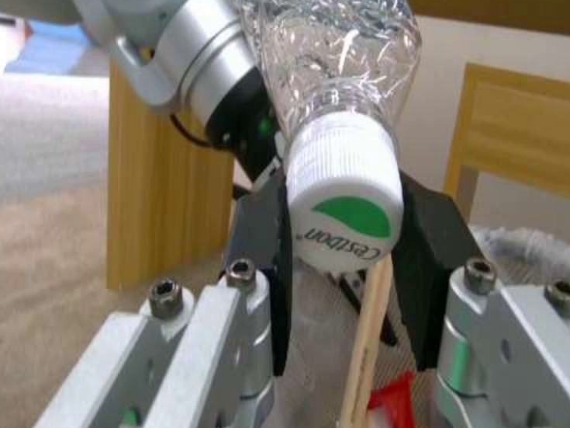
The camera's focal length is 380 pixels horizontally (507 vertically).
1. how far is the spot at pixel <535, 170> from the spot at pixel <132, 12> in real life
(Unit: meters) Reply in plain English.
The distance of the spot at pixel <132, 12> from the spot at pixel <535, 170> is about 0.421 m.
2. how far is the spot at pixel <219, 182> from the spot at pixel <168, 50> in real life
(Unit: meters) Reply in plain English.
The distance of the spot at pixel <168, 50> from the spot at pixel <219, 182> is about 0.826 m.
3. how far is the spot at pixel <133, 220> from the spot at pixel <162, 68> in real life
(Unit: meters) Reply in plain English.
The distance of the spot at pixel <162, 68> from the spot at pixel <133, 220> is about 0.654 m.
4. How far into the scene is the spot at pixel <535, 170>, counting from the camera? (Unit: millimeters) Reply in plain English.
The camera sees the spot at pixel <535, 170> at a depth of 404 mm.
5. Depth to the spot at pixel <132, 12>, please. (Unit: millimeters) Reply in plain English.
From where the picture was taken, the spot at pixel <132, 12> is about 284 mm away.
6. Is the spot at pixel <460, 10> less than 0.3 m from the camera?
no
